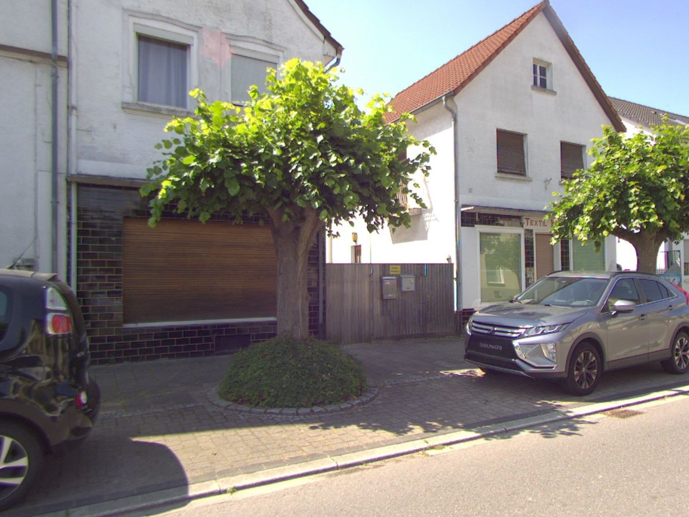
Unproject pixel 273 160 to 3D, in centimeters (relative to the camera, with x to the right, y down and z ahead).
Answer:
(-86, -115, 611)

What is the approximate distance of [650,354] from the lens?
7.58m

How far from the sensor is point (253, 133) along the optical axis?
5.84 m

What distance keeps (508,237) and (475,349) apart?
7.15m

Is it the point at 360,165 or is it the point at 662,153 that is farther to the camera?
the point at 662,153

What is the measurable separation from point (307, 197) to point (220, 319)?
15.8ft

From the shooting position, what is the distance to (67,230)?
842 cm

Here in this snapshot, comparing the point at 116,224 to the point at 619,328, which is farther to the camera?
the point at 116,224

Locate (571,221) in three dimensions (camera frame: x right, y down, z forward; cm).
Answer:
(516, -81, 1100)

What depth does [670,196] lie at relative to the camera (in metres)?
10.3

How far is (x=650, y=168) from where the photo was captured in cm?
921

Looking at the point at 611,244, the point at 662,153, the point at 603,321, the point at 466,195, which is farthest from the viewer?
the point at 611,244

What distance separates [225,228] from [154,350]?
2558 millimetres

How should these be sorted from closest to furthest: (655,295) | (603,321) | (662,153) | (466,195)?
(603,321), (655,295), (662,153), (466,195)

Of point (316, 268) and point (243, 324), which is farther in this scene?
point (316, 268)

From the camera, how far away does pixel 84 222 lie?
8602mm

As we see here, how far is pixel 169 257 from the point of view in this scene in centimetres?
942

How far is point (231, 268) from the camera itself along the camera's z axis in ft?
32.5

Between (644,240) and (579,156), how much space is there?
213 inches

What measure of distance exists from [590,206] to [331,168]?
21.5ft

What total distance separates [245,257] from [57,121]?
12.7 ft

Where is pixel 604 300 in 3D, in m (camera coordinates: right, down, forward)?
(4.32, 0.67, 7.99)

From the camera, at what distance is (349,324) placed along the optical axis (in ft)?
36.2
